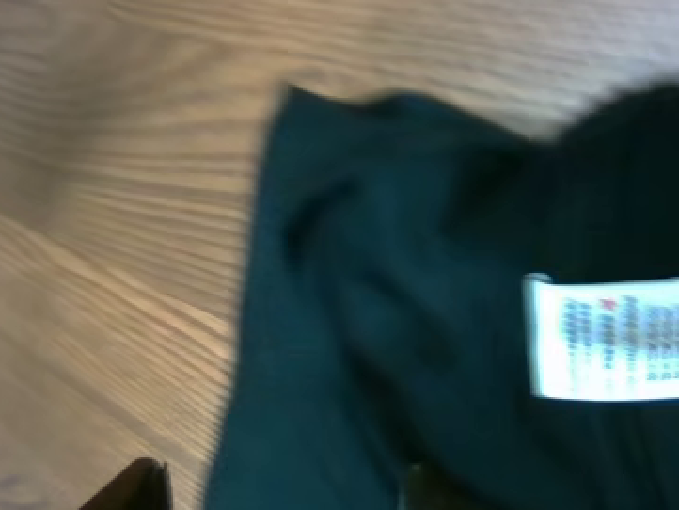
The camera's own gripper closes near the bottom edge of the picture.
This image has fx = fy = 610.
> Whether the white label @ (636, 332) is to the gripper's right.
Yes.
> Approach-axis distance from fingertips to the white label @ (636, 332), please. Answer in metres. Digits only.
0.086
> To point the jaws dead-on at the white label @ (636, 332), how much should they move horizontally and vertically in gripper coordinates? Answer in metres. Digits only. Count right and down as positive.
0.105, 0.021
